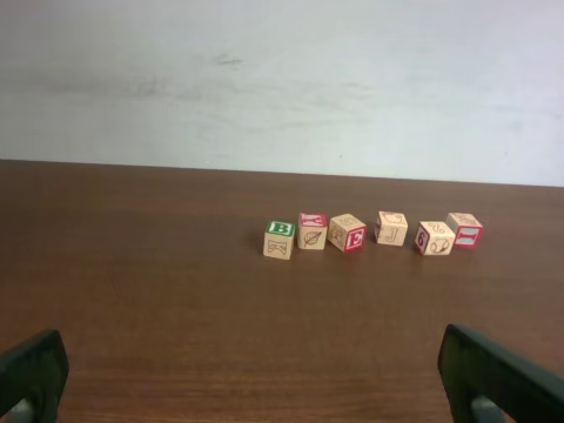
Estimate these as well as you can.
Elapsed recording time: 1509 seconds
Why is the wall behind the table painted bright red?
It's not red; it's whitish-grey.

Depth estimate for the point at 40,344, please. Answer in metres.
0.080

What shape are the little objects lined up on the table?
Cubes

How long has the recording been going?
1509 seconds

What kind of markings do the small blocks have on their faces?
Their faces carry letters and simple pictures, some of them on coloured backgrounds.

